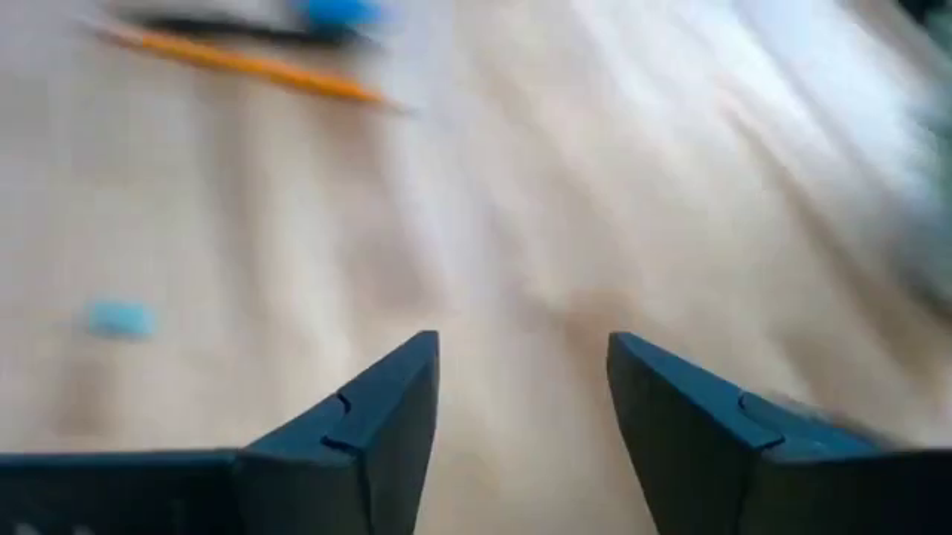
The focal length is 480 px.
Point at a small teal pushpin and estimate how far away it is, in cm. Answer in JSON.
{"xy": [121, 320], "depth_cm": 21.3}
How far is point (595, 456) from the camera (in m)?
0.196
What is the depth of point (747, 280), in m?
0.227
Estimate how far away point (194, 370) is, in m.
0.205
